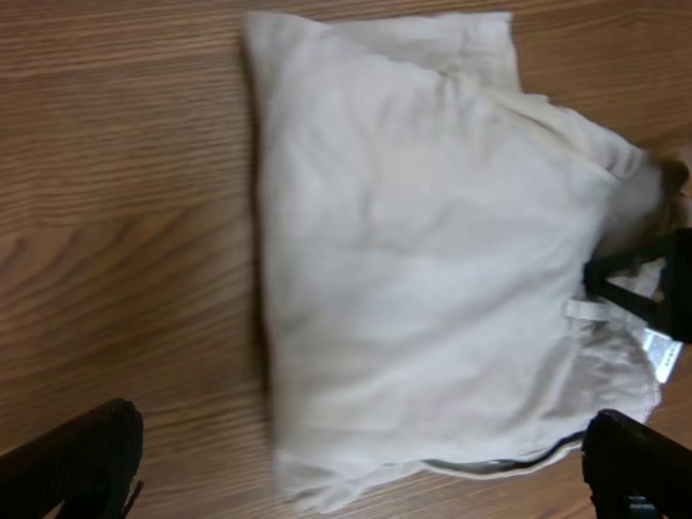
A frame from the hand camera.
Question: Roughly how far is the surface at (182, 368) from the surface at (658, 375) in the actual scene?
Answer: 35.8 centimeters

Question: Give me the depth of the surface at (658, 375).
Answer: 35.9 centimeters

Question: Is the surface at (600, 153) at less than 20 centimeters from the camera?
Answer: No

